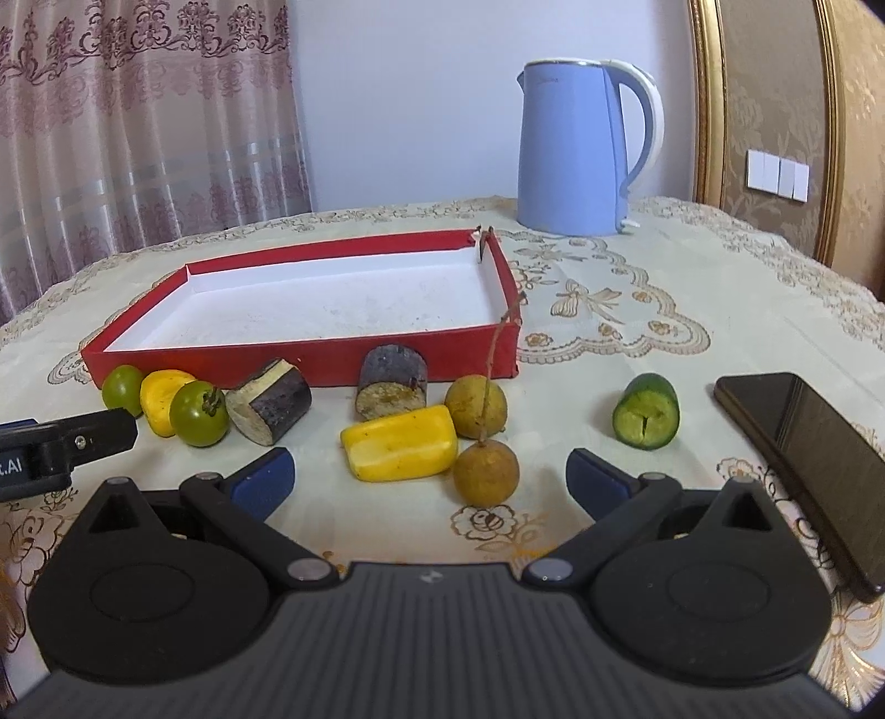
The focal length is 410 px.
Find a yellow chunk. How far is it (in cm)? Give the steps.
Position in the image: (410, 445)
Opposite edges: (347, 459), (456, 435)
Apparent span = sqrt((456 - 347)**2 + (459 - 435)**2) = 112 px
Actual span ~ 4.7 cm
Depth = focal length * actual span / apparent span = 410 * 4.7 / 112 = 17.2 cm
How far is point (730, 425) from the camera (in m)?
0.176
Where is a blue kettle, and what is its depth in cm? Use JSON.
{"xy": [576, 181], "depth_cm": 45.3}
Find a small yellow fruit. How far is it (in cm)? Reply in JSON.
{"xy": [161, 385], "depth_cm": 20.7}
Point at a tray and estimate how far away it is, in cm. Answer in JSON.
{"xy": [315, 305], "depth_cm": 33.6}
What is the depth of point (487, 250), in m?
0.366
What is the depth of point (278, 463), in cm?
12.0
